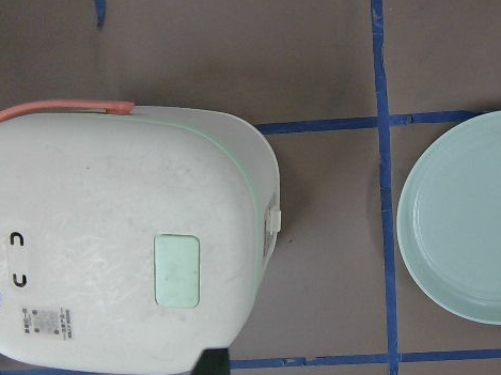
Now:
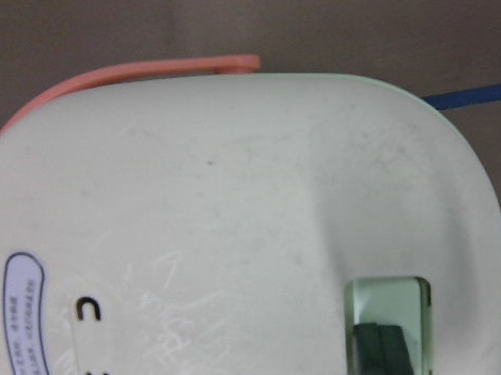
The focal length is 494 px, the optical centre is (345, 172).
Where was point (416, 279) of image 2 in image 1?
[193, 237]
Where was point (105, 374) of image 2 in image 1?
[23, 275]
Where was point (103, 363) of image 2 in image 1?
[23, 269]
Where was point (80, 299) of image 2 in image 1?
[13, 233]
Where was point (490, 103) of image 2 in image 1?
[319, 131]
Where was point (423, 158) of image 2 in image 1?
[199, 176]
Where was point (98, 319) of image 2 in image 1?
[22, 245]
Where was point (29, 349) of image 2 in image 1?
out of view
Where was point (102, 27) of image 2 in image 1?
[46, 46]
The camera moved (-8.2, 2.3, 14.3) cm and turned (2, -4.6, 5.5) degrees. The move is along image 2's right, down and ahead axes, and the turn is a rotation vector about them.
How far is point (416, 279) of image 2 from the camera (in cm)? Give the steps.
Same point in image 1: (193, 237)
Lens distortion: small
With the camera's turn undone = (193, 237) rotated by (-2, 4.6, -5.5) degrees = (242, 265)
Disparity in x = 242 - 416 = -174 px
Pixels from centre = 242 - 345 = -103 px
Depth = (focal length * move right - pixels from centre * move ahead) / disparity = (494 * (-8.2) - (-103) * 14.3) / (-174) = (-4050.8 - (-1472.9)) / (-174) = -2577.9 / (-174) = 14.8 cm
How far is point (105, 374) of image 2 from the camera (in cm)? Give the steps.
Same point in image 1: (23, 275)
Lens distortion: small
With the camera's turn undone = (23, 275) rotated by (-2, 4.6, -5.5) degrees = (86, 315)
Disparity in y = 315 - 374 = -59 px
Pixels from centre = 315 - 172 = 143 px
Depth = (focal length * move down - pixels from centre * move ahead) / disparity = (494 * 2.3 - 143 * 14.3) / (-59) = (1136.2 - 2044.9) / (-59) = -908.7 / (-59) = 15.4 cm
